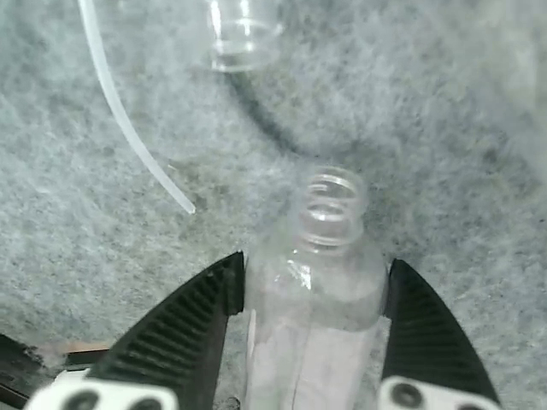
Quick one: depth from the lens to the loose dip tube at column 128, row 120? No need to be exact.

Approximately 11 cm

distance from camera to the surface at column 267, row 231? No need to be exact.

Approximately 12 cm

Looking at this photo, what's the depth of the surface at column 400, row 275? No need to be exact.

Approximately 12 cm

